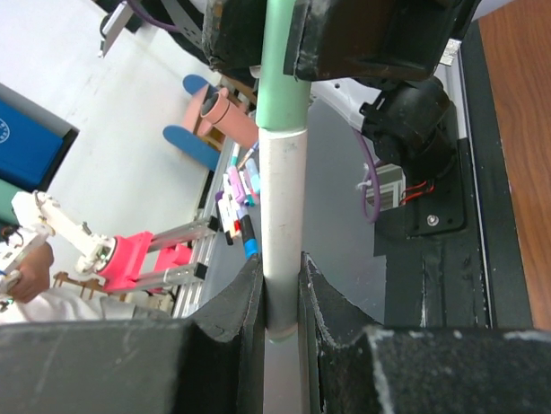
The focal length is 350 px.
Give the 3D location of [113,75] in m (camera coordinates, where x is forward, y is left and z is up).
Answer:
(2.374, 1.073, 0.868)

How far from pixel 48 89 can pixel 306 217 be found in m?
2.134

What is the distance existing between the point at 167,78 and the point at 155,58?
15.7cm

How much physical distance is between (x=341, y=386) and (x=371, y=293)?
0.410 meters

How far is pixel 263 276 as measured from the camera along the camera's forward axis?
0.115 m

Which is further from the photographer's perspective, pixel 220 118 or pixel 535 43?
pixel 220 118

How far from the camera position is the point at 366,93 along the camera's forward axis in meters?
0.369

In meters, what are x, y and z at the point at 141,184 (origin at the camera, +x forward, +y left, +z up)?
(2.377, 0.893, 0.149)

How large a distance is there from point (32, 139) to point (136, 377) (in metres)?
2.382

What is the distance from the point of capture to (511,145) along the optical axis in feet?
1.328

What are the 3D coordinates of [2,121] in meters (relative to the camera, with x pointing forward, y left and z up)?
(1.876, 1.426, 0.445)

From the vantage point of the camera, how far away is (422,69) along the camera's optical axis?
11.5 cm

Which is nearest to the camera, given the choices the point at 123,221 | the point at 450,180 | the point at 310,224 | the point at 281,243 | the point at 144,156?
the point at 281,243

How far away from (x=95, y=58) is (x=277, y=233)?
2.670 metres

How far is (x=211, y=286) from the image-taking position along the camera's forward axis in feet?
2.237

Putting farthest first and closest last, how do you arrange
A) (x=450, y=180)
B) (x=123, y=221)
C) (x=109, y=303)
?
(x=123, y=221)
(x=109, y=303)
(x=450, y=180)

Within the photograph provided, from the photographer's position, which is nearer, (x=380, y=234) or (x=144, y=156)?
(x=380, y=234)

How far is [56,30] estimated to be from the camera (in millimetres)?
2155

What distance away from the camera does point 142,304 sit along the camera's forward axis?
3.487 ft

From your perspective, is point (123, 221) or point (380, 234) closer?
point (380, 234)

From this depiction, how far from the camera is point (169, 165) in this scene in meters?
2.544

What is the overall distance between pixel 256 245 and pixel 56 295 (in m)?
0.719

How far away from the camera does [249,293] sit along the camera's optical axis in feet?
0.320
